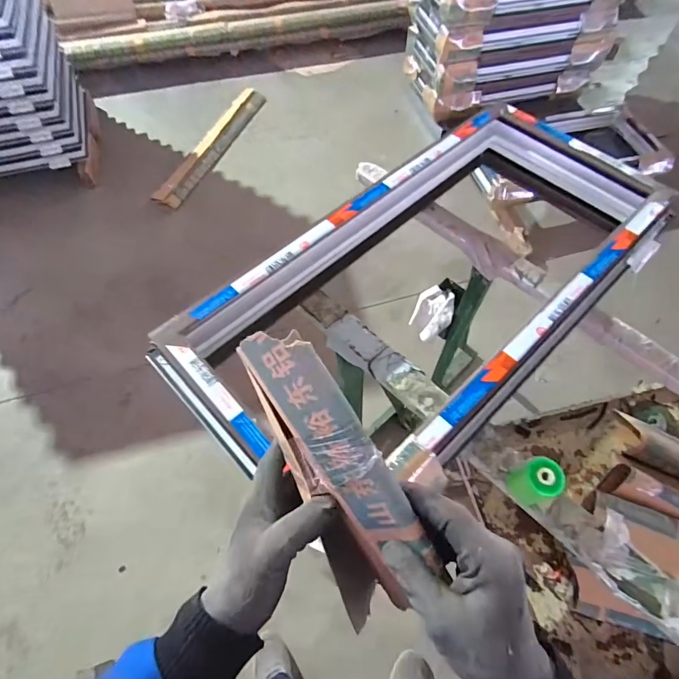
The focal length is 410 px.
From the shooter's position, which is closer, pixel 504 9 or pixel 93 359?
pixel 93 359

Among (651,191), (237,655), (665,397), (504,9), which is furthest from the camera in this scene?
(504,9)

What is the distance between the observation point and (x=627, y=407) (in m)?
0.979

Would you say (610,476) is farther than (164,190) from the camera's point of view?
No

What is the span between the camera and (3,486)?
62.41 inches

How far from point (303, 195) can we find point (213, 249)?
59.5 cm

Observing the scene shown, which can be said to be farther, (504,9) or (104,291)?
(504,9)

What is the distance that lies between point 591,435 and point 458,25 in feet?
7.414

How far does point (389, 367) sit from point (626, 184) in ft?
2.177

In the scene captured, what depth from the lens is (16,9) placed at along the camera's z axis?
6.210 feet

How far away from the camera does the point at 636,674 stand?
69.9cm

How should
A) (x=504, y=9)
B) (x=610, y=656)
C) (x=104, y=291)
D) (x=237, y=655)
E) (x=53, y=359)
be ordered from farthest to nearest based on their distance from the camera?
1. (x=504, y=9)
2. (x=104, y=291)
3. (x=53, y=359)
4. (x=610, y=656)
5. (x=237, y=655)

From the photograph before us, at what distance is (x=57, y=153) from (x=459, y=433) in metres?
2.571

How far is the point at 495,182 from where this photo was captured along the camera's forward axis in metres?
2.042

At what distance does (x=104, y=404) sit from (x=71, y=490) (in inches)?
14.26

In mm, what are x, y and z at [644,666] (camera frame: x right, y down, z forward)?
(563, 603, 702)

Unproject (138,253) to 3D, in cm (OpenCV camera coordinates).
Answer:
(-103.1, -43.8, 218.8)

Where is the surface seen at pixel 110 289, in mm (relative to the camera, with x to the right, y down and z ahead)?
(-1088, -236, 2025)

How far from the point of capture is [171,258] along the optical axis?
2237 millimetres

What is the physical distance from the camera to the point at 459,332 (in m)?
1.146

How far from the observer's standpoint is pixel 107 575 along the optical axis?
1.348m

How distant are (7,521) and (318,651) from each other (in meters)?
1.198

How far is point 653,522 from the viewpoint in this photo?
710 mm
